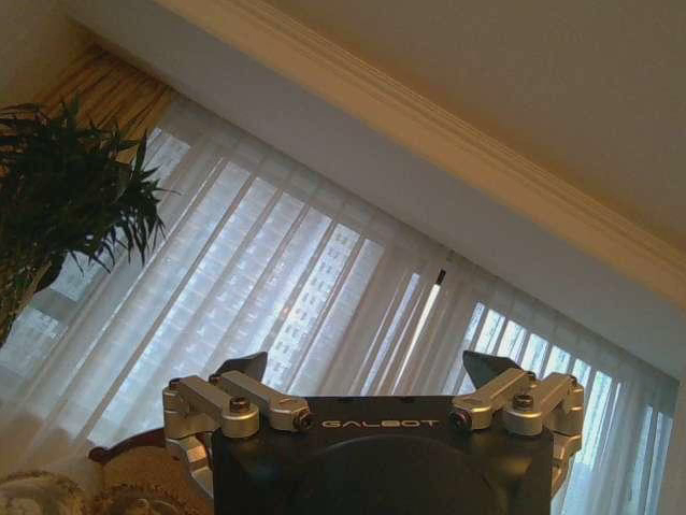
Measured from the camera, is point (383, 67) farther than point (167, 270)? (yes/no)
No.

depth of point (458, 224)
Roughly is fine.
2.1 m.

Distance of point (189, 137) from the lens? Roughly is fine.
2.5 m.

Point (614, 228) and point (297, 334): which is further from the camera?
Point (297, 334).

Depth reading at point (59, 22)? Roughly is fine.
2.0 m.

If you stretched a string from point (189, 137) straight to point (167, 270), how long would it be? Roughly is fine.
0.8 m.

